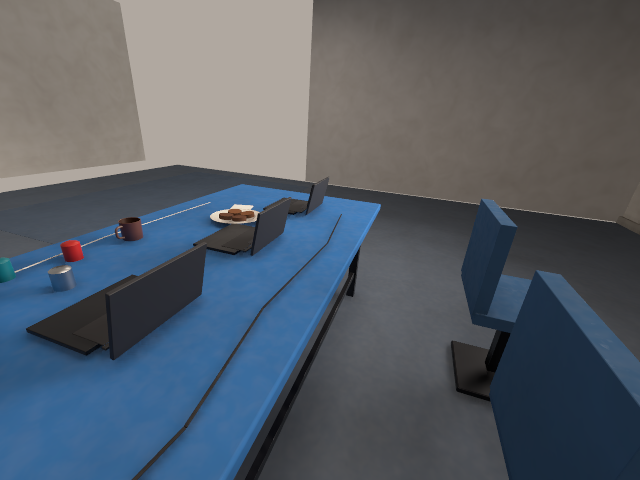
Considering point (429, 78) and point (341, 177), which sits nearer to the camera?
point (429, 78)

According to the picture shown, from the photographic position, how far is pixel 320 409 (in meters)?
1.43

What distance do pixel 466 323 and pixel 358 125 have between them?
4.67 m

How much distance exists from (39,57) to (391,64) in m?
6.42

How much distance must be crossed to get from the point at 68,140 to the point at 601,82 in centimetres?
961.0

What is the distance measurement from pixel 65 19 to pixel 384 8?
6020mm

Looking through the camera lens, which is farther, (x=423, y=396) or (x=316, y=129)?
(x=316, y=129)

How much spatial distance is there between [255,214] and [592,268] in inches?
144.56

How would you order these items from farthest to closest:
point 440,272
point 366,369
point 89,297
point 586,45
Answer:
point 586,45, point 440,272, point 366,369, point 89,297

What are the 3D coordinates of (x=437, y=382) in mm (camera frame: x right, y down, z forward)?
(658, 798, 1629)

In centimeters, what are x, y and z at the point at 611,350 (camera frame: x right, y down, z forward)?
(52.3, 19.8, 52.2)

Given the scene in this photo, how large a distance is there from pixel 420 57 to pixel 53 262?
19.137ft

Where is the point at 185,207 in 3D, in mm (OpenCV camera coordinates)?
(-864, -209, 1868)

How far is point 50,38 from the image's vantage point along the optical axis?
17.761ft

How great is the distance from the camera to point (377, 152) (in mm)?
5850

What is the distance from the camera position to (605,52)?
14.190 ft

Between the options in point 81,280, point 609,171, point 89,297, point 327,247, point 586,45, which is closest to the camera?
point 89,297

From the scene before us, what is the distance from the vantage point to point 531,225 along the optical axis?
14.761ft

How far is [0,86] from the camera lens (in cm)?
490.1

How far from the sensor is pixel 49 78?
550.6 centimetres

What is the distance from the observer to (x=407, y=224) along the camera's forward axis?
416.6 cm

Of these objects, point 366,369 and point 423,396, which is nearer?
point 423,396

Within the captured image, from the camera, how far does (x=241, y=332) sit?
2.744 feet
